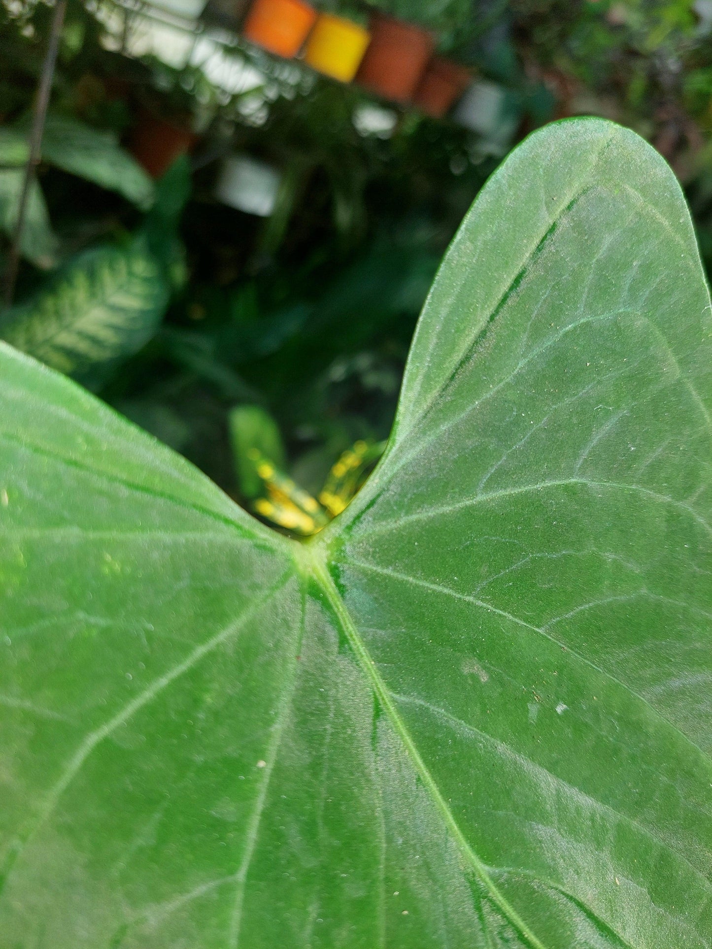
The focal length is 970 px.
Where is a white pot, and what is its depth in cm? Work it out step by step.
Pixel: (488, 116)
Endpoints: (472, 83), (504, 152)
Apparent size = √((504 - 472)² + (152 - 83)²) = 76 px
Physical size ≈ 12.1 cm
Depth = focal length · physical size / apparent size = 970 · 12.1 / 76 = 154.4 cm
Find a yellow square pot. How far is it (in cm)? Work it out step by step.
Pixel: (336, 47)
Endpoints: (330, 13), (342, 81)
Apparent size = √((342 - 330)² + (81 - 13)²) = 69 px
Physical size ≈ 9.6 cm
Depth = focal length · physical size / apparent size = 970 · 9.6 / 69 = 135.0 cm
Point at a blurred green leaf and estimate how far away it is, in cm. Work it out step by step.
Pixel: (96, 158)
Endpoints: (45, 126), (153, 195)
Apparent size = √((153 - 45)² + (195 - 126)²) = 128 px
Physical size ≈ 16.0 cm
Depth = focal length · physical size / apparent size = 970 · 16.0 / 128 = 121.2 cm
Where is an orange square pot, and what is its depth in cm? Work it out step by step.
Pixel: (395, 58)
Endpoints: (387, 98), (401, 21)
Apparent size = √((401 - 387)² + (98 - 21)²) = 78 px
Physical size ≈ 11.4 cm
Depth = focal length · physical size / apparent size = 970 · 11.4 / 78 = 141.8 cm
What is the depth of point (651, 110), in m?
1.63
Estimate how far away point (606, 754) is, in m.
0.73
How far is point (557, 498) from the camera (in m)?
0.75
